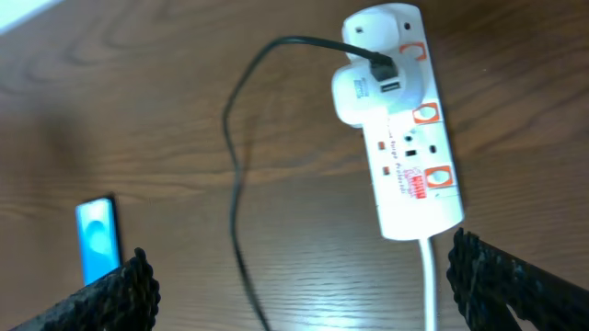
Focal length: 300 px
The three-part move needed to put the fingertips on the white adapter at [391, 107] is 7.5 cm to the right, 1.6 cm up and 15.4 cm forward.
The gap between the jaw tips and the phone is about 42.6 cm.
